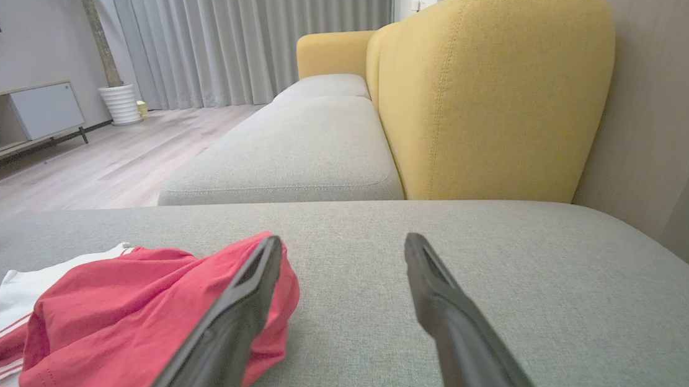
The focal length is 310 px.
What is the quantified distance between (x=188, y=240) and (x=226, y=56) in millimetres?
3779

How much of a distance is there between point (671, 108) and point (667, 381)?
1.334 feet

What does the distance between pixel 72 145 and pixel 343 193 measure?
2.98m

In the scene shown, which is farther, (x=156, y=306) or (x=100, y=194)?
(x=100, y=194)

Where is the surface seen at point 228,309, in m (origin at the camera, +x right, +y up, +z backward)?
(-0.030, -0.030, -0.075)

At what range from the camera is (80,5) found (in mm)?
2837

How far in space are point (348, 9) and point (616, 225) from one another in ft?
11.88

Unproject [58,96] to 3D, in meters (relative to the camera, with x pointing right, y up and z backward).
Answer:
(-2.136, 0.728, -2.229)

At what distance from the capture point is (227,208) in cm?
48.3

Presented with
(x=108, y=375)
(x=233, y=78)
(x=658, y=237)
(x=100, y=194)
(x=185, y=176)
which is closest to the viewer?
(x=108, y=375)

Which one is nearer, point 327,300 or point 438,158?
point 327,300

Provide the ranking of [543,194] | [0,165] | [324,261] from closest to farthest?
[324,261] → [543,194] → [0,165]

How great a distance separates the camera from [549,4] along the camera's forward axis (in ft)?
1.54

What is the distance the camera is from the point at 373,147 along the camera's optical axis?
2.696ft

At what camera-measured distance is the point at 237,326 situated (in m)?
0.07

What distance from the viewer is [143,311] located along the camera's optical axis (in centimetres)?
21.7

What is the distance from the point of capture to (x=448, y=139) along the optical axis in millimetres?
552

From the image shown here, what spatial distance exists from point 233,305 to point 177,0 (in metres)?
4.31

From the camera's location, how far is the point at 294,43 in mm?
3551

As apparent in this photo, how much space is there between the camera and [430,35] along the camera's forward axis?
57.4cm

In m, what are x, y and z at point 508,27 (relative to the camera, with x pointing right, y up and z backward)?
(0.247, 0.249, -0.477)

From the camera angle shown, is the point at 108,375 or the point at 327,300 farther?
the point at 327,300

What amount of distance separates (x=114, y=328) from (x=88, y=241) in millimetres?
270
